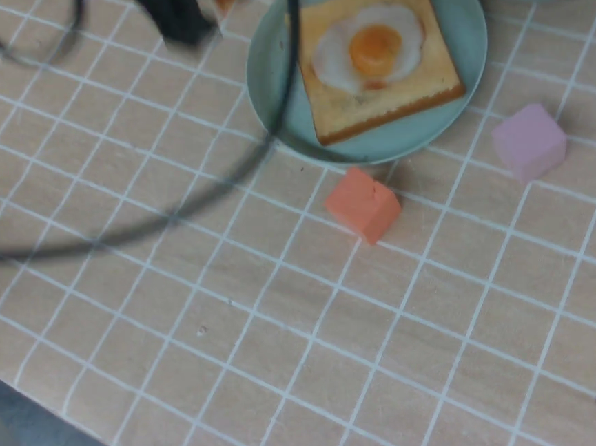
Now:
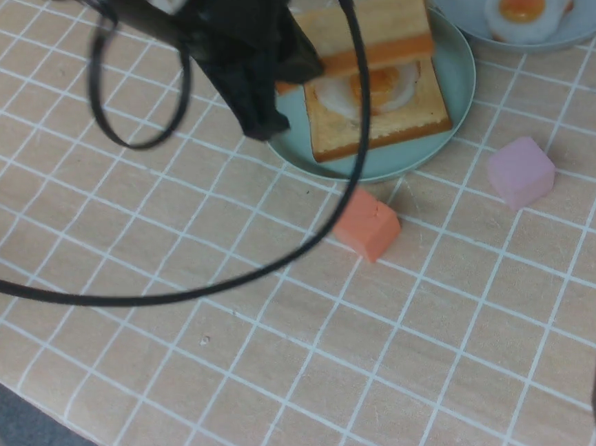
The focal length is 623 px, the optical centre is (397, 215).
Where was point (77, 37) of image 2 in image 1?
[53, 1]
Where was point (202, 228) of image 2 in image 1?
[193, 211]
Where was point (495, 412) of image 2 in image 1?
[503, 403]
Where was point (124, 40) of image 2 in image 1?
[103, 5]
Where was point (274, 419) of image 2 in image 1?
[275, 413]
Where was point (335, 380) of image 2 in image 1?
[336, 371]
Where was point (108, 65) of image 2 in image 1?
[89, 31]
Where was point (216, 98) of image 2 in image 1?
[202, 66]
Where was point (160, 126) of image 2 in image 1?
[144, 99]
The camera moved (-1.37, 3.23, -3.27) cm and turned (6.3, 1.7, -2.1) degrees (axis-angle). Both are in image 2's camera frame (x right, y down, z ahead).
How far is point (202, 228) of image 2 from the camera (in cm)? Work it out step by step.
Same point in image 1: (193, 211)
Lens distortion: small
Corrected for the turn = (193, 211) rotated by (-6.3, -1.7, 2.1) degrees = (170, 272)
Shift in y = 272 - 228 = 44 px
Pixels from centre = 272 - 215 = 57 px
Depth = (focal length * move down - pixels from centre * move ahead) / shift = (623 * 3.23 - 57 * (-3.27)) / 44 = (2012.29 - (-186.39)) / 44 = 2198.68 / 44 = 50.0 cm
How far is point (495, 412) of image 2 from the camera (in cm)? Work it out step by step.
Same point in image 1: (503, 403)
Lens distortion: small
Corrected for the turn = (503, 403) rotated by (-6.3, -1.7, 2.1) degrees = (480, 483)
Shift in y = 483 - 412 = 71 px
Pixels from centre = 483 - 215 = 268 px
Depth = (focal length * move down - pixels from centre * move ahead) / shift = (623 * 3.23 - 268 * (-3.27)) / 71 = (2012.29 - (-876.36)) / 71 = 2888.65 / 71 = 40.7 cm
